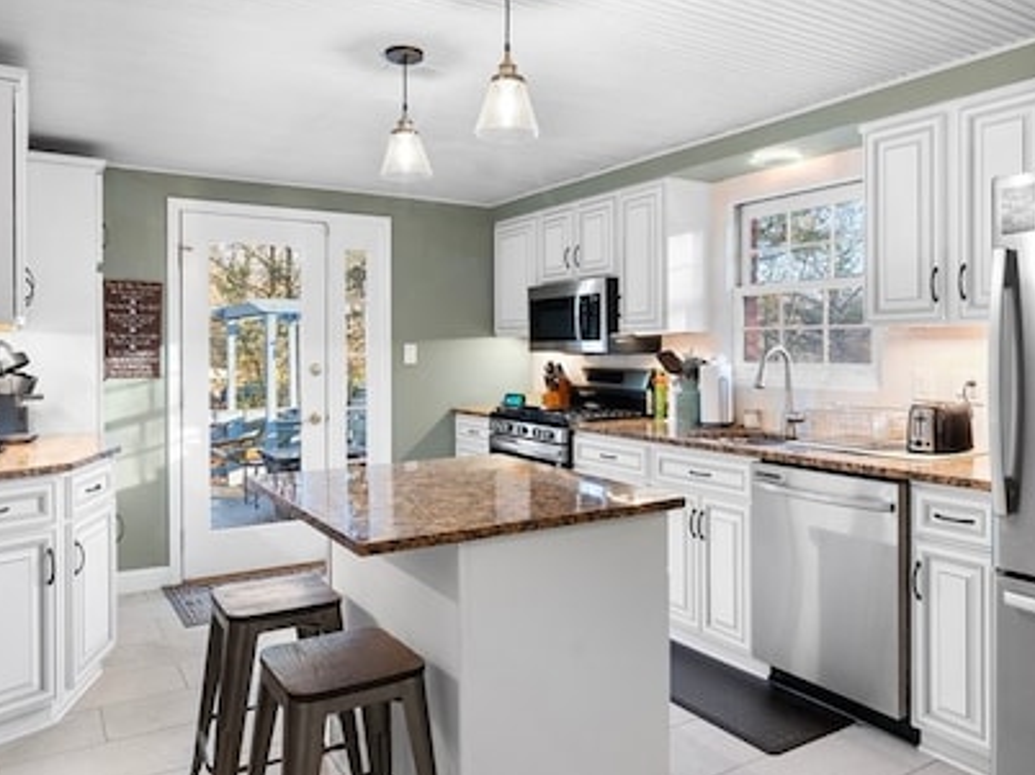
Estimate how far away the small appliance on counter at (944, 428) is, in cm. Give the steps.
Edges: (906, 429), (973, 429)
Actual span ≈ 24.7 cm
Apparent span = 973 - 906 = 67 px
Focal length ≈ 830 px
Depth = focal length · actual span / apparent span = 830 · 24.7 / 67 = 306.0 cm
